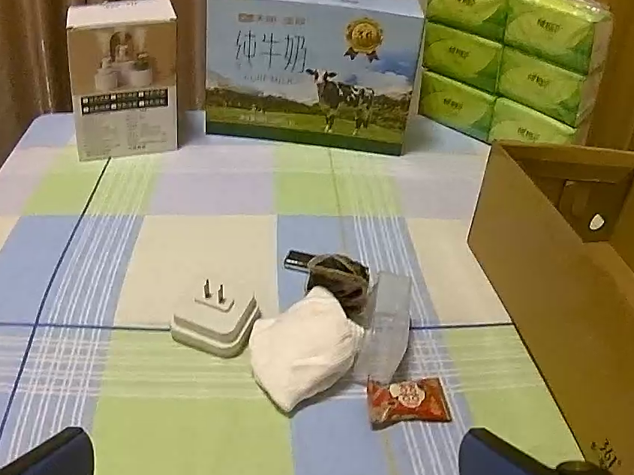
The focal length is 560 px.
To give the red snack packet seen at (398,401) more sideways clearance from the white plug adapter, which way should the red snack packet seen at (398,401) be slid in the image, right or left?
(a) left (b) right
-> (b) right
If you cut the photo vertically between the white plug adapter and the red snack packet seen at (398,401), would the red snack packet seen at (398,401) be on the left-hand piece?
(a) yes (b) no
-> (b) no
